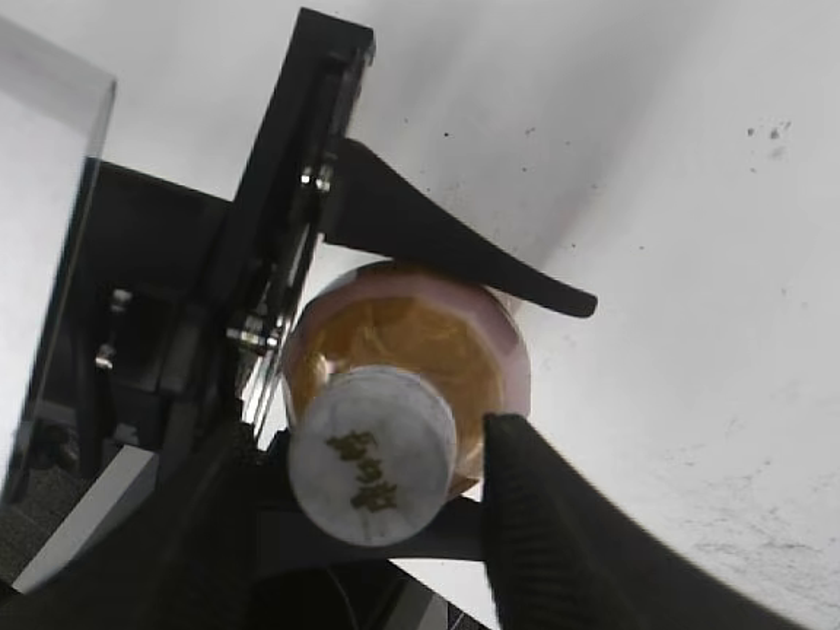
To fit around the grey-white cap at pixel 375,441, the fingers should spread 3 centimeters.
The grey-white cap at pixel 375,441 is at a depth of 12 centimeters.
